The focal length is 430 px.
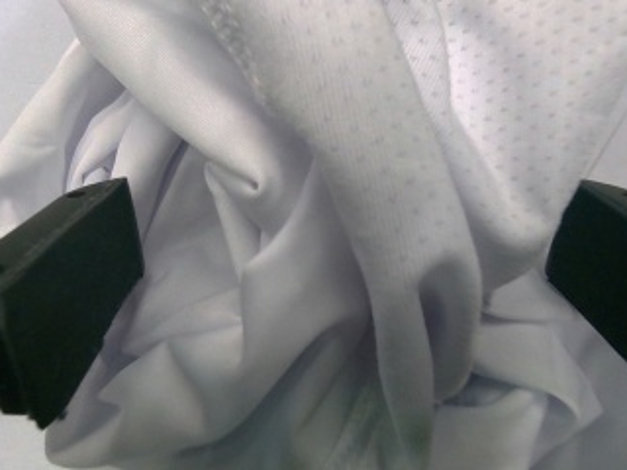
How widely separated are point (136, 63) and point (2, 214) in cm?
5.8

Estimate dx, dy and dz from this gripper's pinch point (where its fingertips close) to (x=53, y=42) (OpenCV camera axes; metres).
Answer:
(-0.094, -0.061, 0.036)

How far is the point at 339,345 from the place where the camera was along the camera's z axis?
0.068 m

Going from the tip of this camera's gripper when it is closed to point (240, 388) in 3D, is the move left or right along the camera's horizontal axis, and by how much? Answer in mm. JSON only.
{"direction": "left", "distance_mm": 17}

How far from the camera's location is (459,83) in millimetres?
69

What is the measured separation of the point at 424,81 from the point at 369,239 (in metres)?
0.025

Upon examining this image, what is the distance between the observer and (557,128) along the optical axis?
6.3 centimetres

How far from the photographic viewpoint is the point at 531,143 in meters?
0.064

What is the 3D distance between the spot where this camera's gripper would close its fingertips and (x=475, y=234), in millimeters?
48

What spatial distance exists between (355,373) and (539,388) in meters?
0.038

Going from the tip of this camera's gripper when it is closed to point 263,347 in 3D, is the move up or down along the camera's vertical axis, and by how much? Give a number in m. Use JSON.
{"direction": "down", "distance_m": 0.020}

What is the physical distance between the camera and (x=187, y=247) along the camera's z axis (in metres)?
0.101

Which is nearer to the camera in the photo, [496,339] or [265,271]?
[265,271]

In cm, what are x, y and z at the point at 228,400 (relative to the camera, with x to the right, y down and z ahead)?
(-1.3, 2.5, 6.5)

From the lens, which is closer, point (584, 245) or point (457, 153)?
point (457, 153)

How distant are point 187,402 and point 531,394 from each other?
0.210 ft

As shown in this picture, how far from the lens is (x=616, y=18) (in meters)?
0.062

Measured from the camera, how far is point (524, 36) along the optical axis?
0.065 meters

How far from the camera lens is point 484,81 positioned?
6.7cm

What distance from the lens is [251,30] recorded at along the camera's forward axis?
0.160 feet

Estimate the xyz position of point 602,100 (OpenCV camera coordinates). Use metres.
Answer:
(0.043, -0.020, 0.063)

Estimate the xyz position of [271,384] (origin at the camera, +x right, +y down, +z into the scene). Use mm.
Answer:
(-6, 22, 63)

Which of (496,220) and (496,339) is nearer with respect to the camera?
(496,220)

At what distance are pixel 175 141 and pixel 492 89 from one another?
6.3 centimetres
